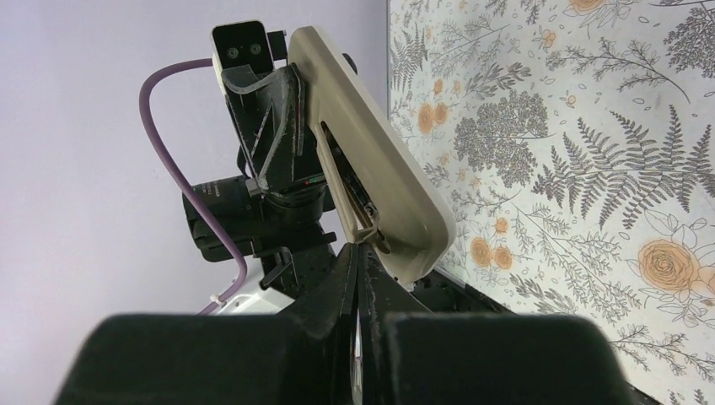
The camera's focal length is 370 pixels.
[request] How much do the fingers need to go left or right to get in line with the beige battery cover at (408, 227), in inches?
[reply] It comes to 0.7 in to the right.
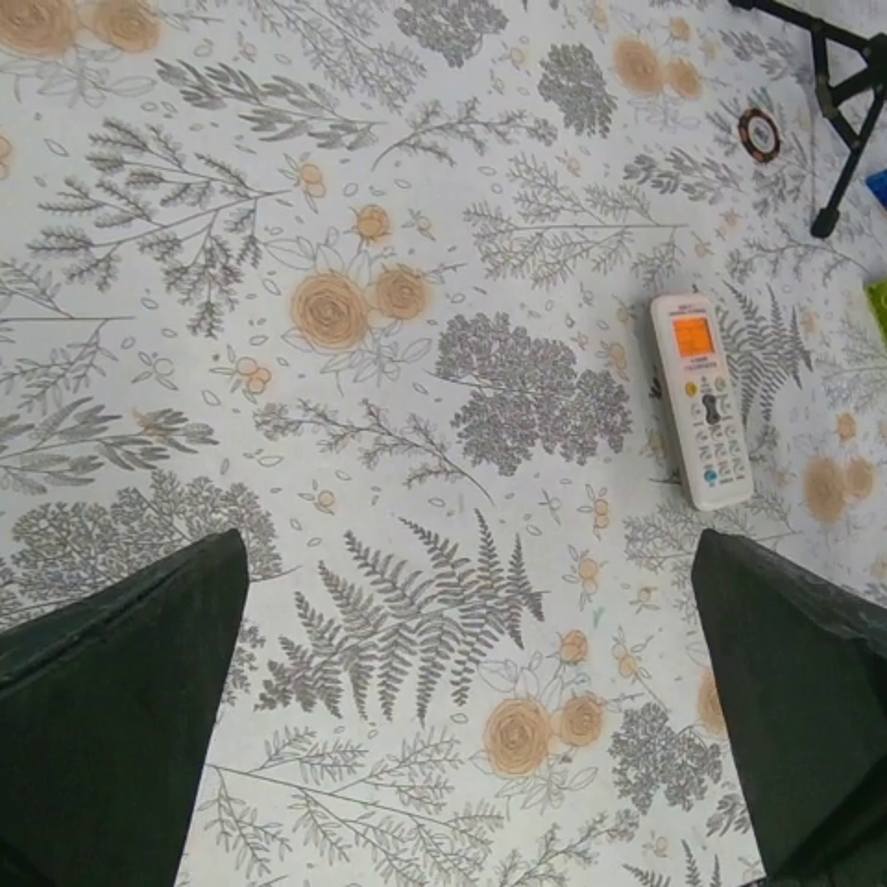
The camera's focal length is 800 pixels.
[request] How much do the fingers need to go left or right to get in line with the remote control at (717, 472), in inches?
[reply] It comes to 5.6 in to the right.
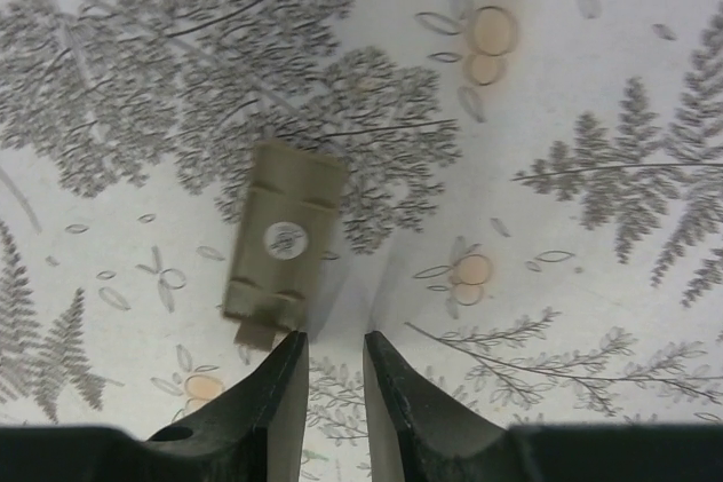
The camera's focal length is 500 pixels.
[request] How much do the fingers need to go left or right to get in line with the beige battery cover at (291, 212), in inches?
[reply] It comes to 0.5 in to the left.
